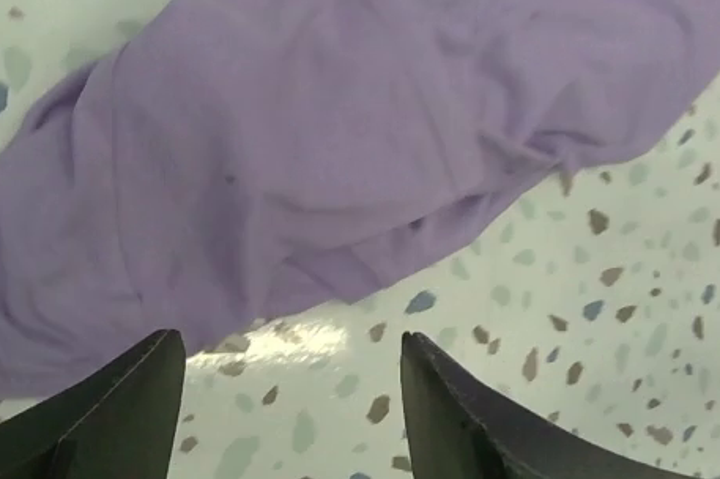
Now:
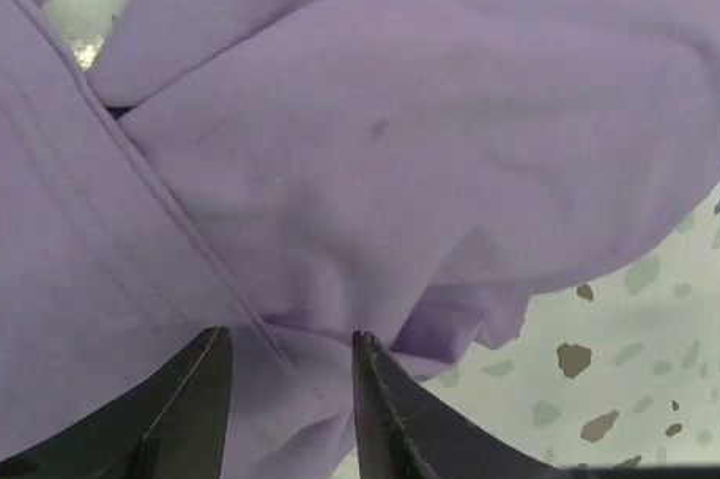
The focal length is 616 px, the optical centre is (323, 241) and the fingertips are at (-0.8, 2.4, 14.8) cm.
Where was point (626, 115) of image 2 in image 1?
[642, 48]
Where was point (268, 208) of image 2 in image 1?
[477, 49]
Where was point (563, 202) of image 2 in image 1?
[609, 90]
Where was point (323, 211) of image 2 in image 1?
[504, 54]
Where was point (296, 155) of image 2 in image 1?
[496, 20]
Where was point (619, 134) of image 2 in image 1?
[638, 58]
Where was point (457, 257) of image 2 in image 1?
[558, 104]
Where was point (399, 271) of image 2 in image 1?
[534, 98]
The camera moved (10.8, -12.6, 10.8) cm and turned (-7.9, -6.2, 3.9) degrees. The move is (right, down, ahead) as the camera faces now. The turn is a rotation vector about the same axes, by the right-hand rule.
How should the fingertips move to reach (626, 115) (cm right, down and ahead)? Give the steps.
Same point in image 1: (642, 48)
Lens distortion: small
Without the rotation = (642, 48) rotated by (7.9, 6.2, -3.9) degrees = (736, -94)
Disparity in y = -94 − 115 = -209 px
Pixels from centre = -94 − 241 = -335 px
Depth = (focal length × move down − pixels from centre × move ahead) ÷ disparity = (616 × (-12.6) − (-335) × 10.8) ÷ (-209) = (-7761.6 − (-3618)) ÷ (-209) = -4143.6 ÷ (-209) = 19.8 cm
Right of the camera = (x − centre x) × depth ÷ focal length = (626 − 323) × 19.8 ÷ 616 = 9.7 cm
Down from the camera = (y − centre y) × depth ÷ focal length = (115 − 241) × 19.8 ÷ 616 = -4.1 cm
Offset = (right, down, depth) − fingertips = (9.7, -4.1, 19.8) − (-0.8, 2.4, 14.8) = (10.5, -6.5, 5.0) cm
Is that point where the fingertips would close? no
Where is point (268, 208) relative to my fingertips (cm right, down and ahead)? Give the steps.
Same point in image 1: (477, 49)
Lens distortion: small
Without the rotation = (477, 49) rotated by (7.9, 6.2, -3.9) degrees = (543, -71)
Disparity in y = -71 − 208 = -279 px
Pixels from centre = -71 − 241 = -312 px
Depth = (focal length × move down − pixels from centre × move ahead) ÷ disparity = (616 × (-12.6) − (-312) × 10.8) ÷ (-279) = (-7761.6 − (-3369.6)) ÷ (-279) = -4392 ÷ (-279) = 15.7 cm
Right of the camera = (x − centre x) × depth ÷ focal length = (268 − 323) × 15.7 ÷ 616 = -1.4 cm
Down from the camera = (y − centre y) × depth ÷ focal length = (208 − 241) × 15.7 ÷ 616 = -0.8 cm
Offset = (right, down, depth) − fingertips = (-1.4, -0.8, 15.7) − (-0.8, 2.4, 14.8) = (-0.6, -3.2, 0.9) cm
Is that point where the fingertips would close? no
